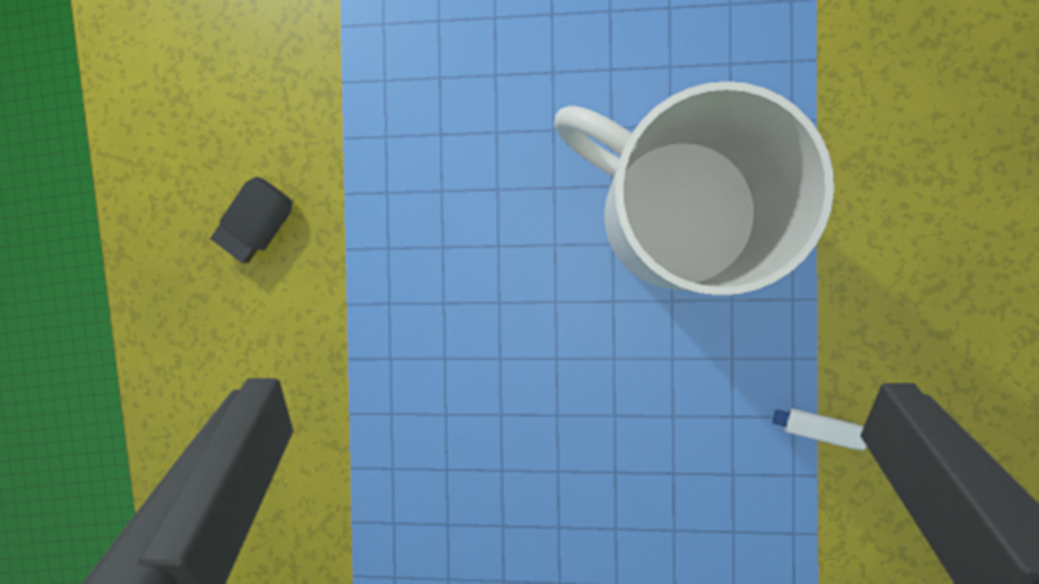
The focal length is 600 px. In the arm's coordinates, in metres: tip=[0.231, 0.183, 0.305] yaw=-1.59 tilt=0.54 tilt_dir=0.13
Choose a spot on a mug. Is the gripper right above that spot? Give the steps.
Mug: at (710, 187)
Going straight down, the gripper lands at: (578, 318)
Offset right in the image ≈ 0.071 m
Offset up in the image ≈ 0.072 m
Image right, in the arm's axes = (cos(yaw), sin(yaw)) = (cos(-1.59), sin(-1.59)) = (-0.019, -1.000)
Image up, in the arm's axes = (-sin(yaw), cos(yaw)) = (1.000, -0.019)
Move = offset right × image right + offset up × image up = 0.071 × (-0.019, -1.000) + 0.072 × (1.000, -0.019) = (0.071, -0.072) m
Target = tip + move = (0.231, 0.183) + (0.071, -0.072) = (0.302, 0.111) m
Length of the move = √(0.071² + (-0.072)²) = 0.101 m
Lined up (within 0.02 m)? 0.101 ≥ 0.02, so no
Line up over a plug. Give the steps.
Plug: at (820, 427)
Going straight down, the gripper lands at: (578, 318)
Offset right in the image ≈ 0.130 m
Offset up in the image ≈ -0.058 m
Image right, in the arm's axes = (cos(yaw), sin(yaw)) = (cos(-1.59), sin(-1.59)) = (-0.019, -1.000)
Image up, in the arm's axes = (-sin(yaw), cos(yaw)) = (1.000, -0.019)
Move = offset right × image right + offset up × image up = 0.130 × (-0.019, -1.000) + (-0.058) × (1.000, -0.019) = (-0.060, -0.129) m
Target = tip + move = (0.231, 0.183) + (-0.060, -0.129) = (0.171, 0.054) m
Length of the move = √((-0.060)² + (-0.129)²) = 0.142 m
Lined up before moving (within 0.02 m)? 0.142 ≥ 0.02, so no
